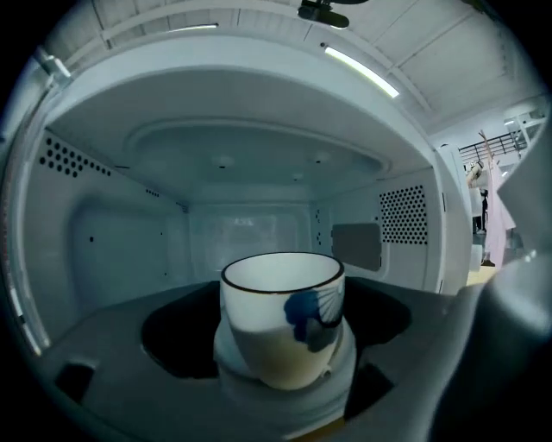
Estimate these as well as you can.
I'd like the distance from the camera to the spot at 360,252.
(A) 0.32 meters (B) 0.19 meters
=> B
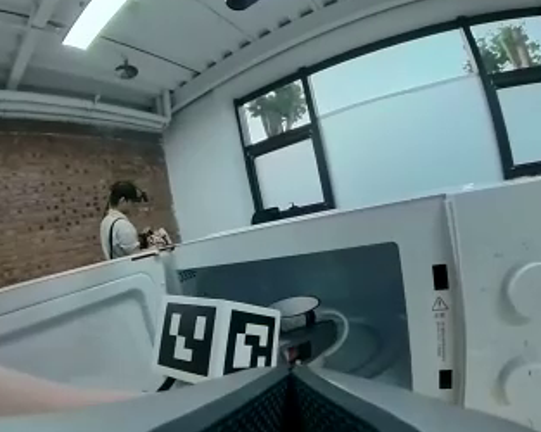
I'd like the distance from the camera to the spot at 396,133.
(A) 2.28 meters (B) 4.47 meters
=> A
